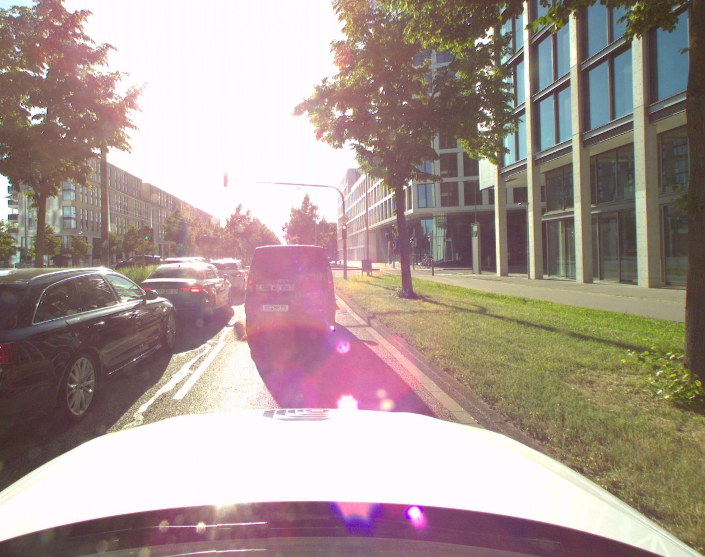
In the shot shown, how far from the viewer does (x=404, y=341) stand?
7.07m

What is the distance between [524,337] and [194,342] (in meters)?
5.65

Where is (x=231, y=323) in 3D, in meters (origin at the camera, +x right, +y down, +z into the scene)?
(-2.80, 1.02, 9.06)

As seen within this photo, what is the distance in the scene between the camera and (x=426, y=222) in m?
55.3

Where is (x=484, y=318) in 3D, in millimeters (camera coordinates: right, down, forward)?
(2694, 824, 9271)

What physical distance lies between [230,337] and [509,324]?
5471 mm

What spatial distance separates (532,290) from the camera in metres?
19.0

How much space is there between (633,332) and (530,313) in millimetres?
2748

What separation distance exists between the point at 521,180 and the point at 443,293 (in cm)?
1937

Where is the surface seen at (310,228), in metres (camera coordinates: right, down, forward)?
(-7.41, -8.21, 66.38)

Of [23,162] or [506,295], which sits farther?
[506,295]

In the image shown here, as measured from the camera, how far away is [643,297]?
1522 cm

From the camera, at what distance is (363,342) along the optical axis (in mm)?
7443

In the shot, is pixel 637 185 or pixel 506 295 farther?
pixel 637 185

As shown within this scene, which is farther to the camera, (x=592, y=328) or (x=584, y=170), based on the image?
(x=584, y=170)

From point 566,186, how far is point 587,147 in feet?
16.2

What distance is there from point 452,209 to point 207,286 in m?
44.5

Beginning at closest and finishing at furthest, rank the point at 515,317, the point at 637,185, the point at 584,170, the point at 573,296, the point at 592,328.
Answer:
the point at 592,328 → the point at 515,317 → the point at 573,296 → the point at 637,185 → the point at 584,170

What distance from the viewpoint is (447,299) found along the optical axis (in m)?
13.6

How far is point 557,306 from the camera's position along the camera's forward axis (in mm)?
13154

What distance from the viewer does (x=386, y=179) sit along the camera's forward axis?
45.6 ft

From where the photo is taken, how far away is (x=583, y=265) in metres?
22.5

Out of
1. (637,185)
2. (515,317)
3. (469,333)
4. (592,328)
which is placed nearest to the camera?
(469,333)
